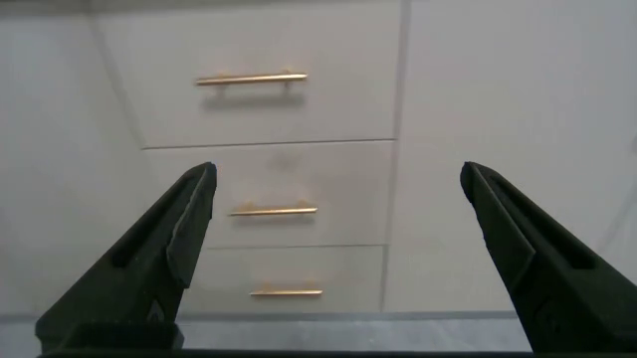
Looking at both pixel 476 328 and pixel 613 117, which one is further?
pixel 476 328

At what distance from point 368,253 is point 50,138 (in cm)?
55.2

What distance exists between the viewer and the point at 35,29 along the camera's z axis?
1.330 ft

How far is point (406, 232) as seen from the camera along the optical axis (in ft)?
1.843

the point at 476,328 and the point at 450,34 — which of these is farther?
the point at 476,328

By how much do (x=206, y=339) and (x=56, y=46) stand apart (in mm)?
679

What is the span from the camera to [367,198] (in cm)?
52.4

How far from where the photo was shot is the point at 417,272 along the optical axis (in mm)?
619

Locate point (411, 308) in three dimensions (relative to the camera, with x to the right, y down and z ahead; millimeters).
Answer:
(201, 272, 680)

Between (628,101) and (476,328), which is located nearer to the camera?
(628,101)

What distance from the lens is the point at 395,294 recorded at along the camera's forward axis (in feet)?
2.158

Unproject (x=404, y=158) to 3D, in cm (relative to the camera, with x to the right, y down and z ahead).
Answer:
(13.1, -3.1, 48.1)

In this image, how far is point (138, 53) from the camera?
414 millimetres

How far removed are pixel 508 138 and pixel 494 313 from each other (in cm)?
49.6

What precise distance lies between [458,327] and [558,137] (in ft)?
1.662

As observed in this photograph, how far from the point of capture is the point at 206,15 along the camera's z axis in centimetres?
38.2

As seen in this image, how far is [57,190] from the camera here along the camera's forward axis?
558 mm

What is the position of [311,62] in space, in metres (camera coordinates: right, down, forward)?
(-0.006, -0.147, 0.408)

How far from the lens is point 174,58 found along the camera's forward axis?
414 mm

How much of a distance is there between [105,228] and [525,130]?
719 millimetres

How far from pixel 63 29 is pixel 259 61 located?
0.247 m
